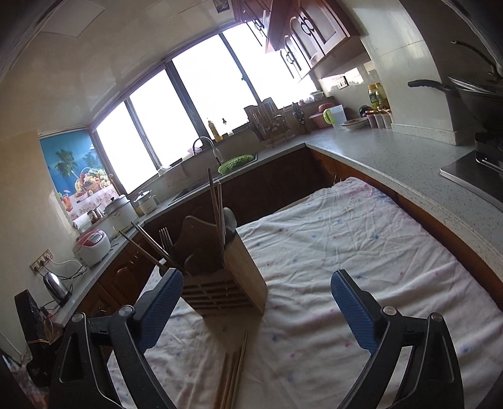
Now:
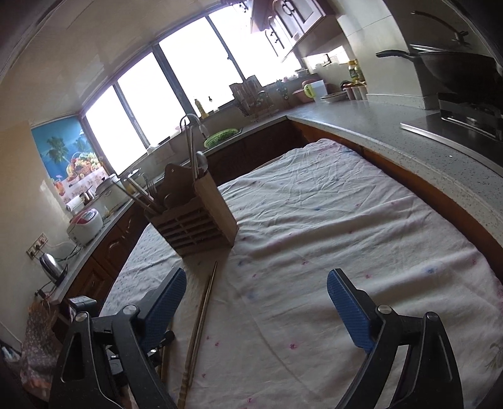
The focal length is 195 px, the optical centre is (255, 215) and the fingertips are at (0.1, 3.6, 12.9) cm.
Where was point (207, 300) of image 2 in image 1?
[238, 376]
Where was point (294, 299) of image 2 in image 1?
[338, 384]
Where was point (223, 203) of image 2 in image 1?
[253, 267]
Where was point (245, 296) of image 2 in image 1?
[283, 377]
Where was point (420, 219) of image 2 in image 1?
[461, 291]
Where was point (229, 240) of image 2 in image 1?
[260, 308]
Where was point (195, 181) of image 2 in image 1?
[223, 250]
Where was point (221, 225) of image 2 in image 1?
[252, 295]
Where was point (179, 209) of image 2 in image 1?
[203, 277]
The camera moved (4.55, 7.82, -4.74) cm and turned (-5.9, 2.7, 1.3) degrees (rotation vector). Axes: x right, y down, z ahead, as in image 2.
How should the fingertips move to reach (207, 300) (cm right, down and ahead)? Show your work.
Match in image 1: (238, 376)
Lens distortion: too large to triangulate
Depth by eye ≈ 27.1 cm
Right of the camera ≈ -7.4 cm
Down from the camera ≈ 13.0 cm
Offset = (right, down, depth) − fingertips = (-7.4, 13.0, 27.1) − (0.1, 3.6, 12.9) = (-7.5, 9.4, 14.2) cm
Between the fingers? no
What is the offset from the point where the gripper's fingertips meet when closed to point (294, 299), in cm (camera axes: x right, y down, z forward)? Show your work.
Match in image 1: (338, 384)
Lens distortion: too large to triangulate
Depth by eye ≈ 21.7 cm
Right of the camera ≈ 4.7 cm
Down from the camera ≈ 10.1 cm
Offset = (right, down, depth) − fingertips = (4.7, 10.1, 21.7) − (0.1, 3.6, 12.9) = (4.6, 6.5, 8.8) cm
Between the fingers? no
